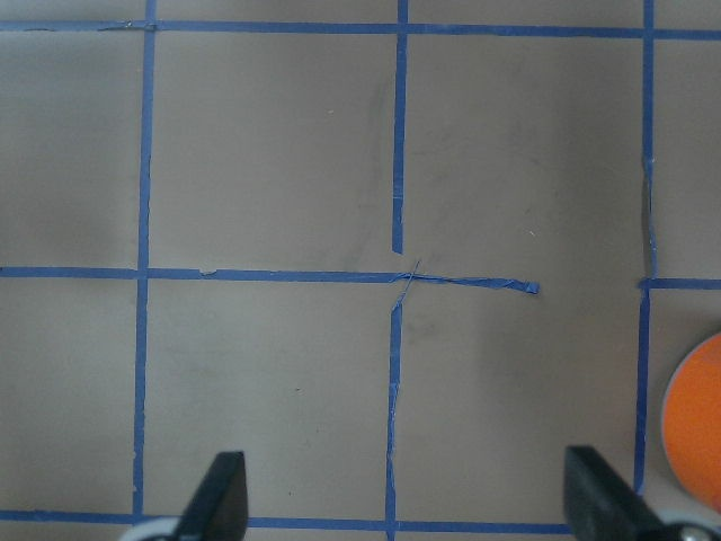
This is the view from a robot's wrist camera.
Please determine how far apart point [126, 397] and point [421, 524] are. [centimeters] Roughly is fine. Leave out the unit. 31
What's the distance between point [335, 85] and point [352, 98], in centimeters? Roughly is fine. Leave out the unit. 2
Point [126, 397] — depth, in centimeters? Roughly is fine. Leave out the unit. 50
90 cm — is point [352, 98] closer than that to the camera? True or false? true
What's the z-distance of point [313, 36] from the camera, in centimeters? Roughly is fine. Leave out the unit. 50
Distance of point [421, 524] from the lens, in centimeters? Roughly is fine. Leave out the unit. 50
